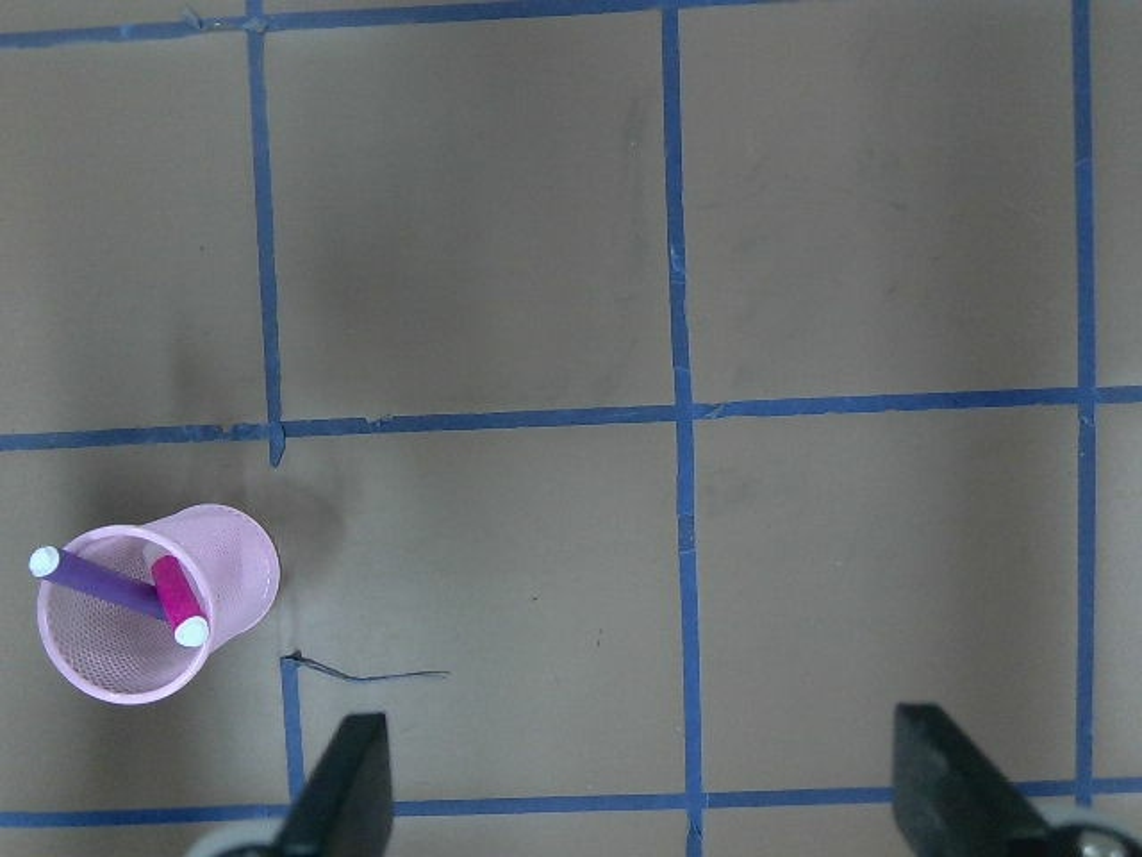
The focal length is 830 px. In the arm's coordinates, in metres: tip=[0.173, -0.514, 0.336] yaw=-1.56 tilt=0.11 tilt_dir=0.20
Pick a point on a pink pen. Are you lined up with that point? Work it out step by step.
Pink pen: at (184, 615)
Going straight down, the gripper lands at: (610, 524)
Error right in the picture ≈ -0.205 m
Error up in the picture ≈ -0.026 m
Picture right, in the arm's axes = (cos(yaw), sin(yaw)) = (cos(-1.56), sin(-1.56)) = (0.011, -1.000)
Picture up, in the arm's axes = (-sin(yaw), cos(yaw)) = (1.000, 0.011)
Move = error right × picture right + error up × picture up = -0.205 × (0.011, -1.000) + (-0.026) × (1.000, 0.011) = (-0.028, 0.205) m
Goal = tip + move = (0.173, -0.514) + (-0.028, 0.205) = (0.145, -0.309) m
Length of the move = √((-0.028)² + 0.205²) = 0.207 m
Lined up (within 0.02 m)? 0.207 ≥ 0.02, so no
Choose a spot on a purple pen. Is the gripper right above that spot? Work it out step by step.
Purple pen: at (54, 563)
Going straight down, the gripper lands at: (610, 524)
Error right in the picture ≈ -0.262 m
Error up in the picture ≈ 0.001 m
Picture right, in the arm's axes = (cos(yaw), sin(yaw)) = (cos(-1.56), sin(-1.56)) = (0.011, -1.000)
Picture up, in the arm's axes = (-sin(yaw), cos(yaw)) = (1.000, 0.011)
Move = error right × picture right + error up × picture up = -0.262 × (0.011, -1.000) + 0.001 × (1.000, 0.011) = (-0.002, 0.262) m
Goal = tip + move = (0.173, -0.514) + (-0.002, 0.262) = (0.171, -0.252) m
Length of the move = √((-0.002)² + 0.262²) = 0.262 m
Lined up (within 0.02 m)? 0.262 ≥ 0.02, so no
